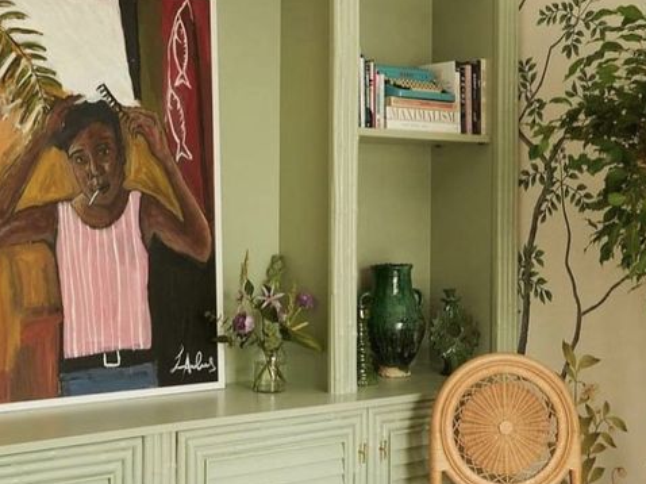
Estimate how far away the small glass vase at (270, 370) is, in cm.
312.5
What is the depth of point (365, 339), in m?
3.307
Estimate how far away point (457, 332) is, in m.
3.527
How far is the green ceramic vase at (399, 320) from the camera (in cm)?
337.1
